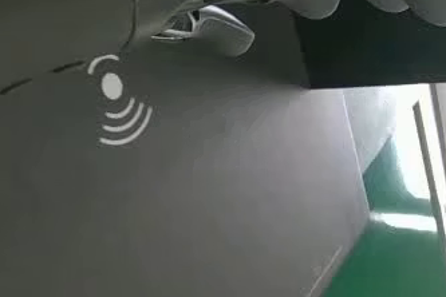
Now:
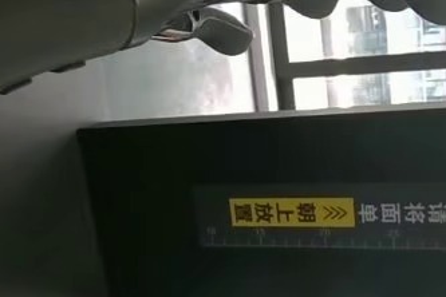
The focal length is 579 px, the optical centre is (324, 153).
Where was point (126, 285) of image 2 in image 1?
[329, 66]
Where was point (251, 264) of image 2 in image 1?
out of view
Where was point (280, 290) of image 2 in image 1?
out of view
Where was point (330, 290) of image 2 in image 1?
out of view
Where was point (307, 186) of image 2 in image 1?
out of view
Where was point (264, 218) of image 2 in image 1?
out of view
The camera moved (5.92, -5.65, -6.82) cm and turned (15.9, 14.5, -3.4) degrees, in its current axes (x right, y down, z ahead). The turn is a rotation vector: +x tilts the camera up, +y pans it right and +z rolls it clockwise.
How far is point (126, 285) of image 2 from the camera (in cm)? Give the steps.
Match in image 1: (329, 66)
Lens distortion: small
Without the rotation = (329, 66) rotated by (-15.9, -14.5, 3.4) degrees = (179, 224)
Shift in y = 224 - 285 = -61 px
Pixels from centre = 224 - 153 = 71 px
Depth = (focal length * move down - pixels from centre * move ahead) / shift = (579 * (-5.65) - 71 * (-6.82)) / (-61) = (-3271.35 - (-484.22)) / (-61) = -2787.13 / (-61) = 45.7 cm
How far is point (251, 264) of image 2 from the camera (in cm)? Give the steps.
Match in image 1: out of view, so can't triangulate
Depth: about 41.4 cm
